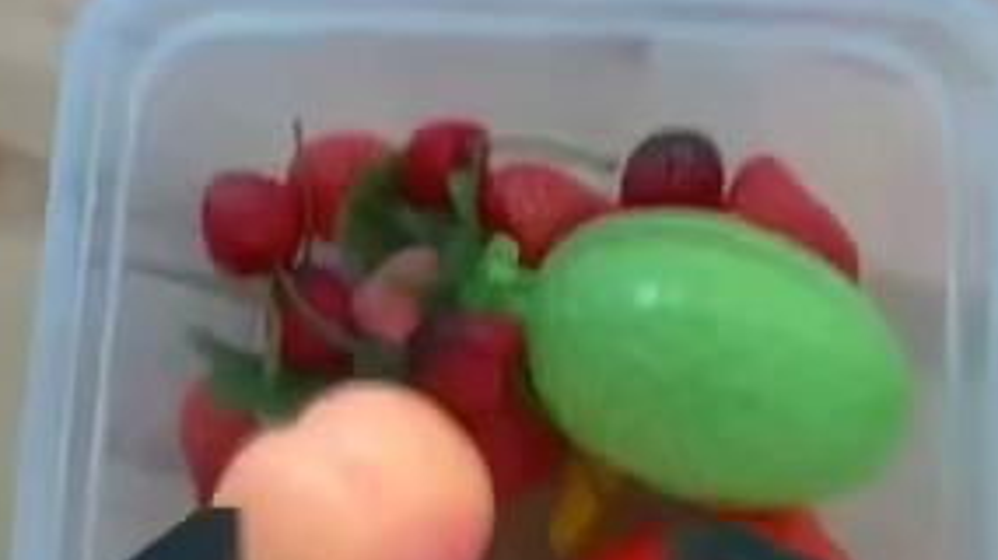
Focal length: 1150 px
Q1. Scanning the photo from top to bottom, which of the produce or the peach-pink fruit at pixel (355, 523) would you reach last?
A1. the peach-pink fruit

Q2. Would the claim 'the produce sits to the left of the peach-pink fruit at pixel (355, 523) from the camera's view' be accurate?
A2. no

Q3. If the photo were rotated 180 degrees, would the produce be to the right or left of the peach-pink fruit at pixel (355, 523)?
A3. left

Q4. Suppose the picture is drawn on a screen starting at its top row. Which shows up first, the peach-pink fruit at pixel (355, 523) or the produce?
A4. the produce

